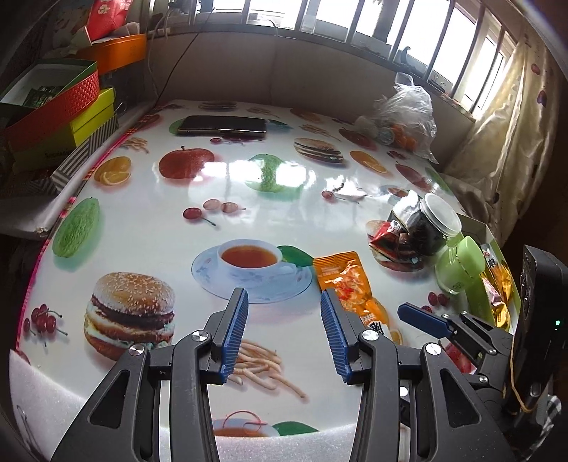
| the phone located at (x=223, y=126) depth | 34.7 centimetres |
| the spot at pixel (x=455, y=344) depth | 13.0 centimetres |
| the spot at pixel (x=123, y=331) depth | 13.3 centimetres |
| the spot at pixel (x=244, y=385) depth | 13.5 centimetres |
